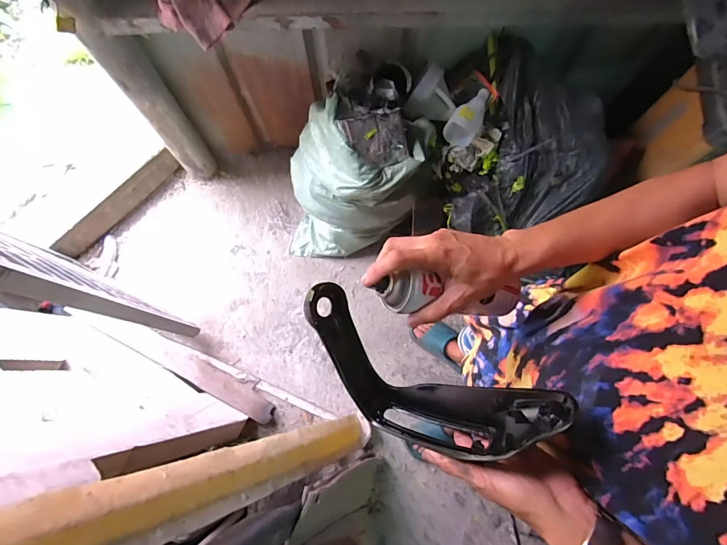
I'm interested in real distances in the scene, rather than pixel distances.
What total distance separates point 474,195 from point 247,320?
0.929 metres

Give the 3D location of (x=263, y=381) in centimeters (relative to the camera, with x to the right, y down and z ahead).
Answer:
(-36.7, 39.9, 140.1)

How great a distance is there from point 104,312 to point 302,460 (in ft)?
1.997

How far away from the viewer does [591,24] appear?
3.154 feet

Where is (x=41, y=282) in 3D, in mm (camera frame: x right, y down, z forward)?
(-585, 18, 695)

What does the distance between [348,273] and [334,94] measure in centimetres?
68.7

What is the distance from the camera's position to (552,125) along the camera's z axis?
1.105 metres

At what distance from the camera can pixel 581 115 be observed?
108.0cm

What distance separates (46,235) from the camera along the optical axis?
4.484 ft

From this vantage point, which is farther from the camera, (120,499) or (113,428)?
(113,428)

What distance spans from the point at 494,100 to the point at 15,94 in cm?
188.4

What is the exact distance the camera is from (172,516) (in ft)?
2.201

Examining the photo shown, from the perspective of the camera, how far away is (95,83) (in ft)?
5.062

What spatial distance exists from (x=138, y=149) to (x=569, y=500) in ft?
5.333

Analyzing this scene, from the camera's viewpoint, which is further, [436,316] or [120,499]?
[120,499]

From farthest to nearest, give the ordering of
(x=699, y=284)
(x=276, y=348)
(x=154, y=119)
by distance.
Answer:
1. (x=276, y=348)
2. (x=154, y=119)
3. (x=699, y=284)

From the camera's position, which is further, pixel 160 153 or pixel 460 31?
pixel 160 153

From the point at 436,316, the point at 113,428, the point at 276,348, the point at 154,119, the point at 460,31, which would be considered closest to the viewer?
the point at 436,316

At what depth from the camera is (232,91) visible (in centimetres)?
129.0

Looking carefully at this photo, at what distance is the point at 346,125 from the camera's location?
97.4cm

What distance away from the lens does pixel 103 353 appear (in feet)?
3.960

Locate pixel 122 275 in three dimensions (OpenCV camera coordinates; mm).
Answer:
(-950, 12, 1509)

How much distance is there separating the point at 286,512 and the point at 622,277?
0.869m
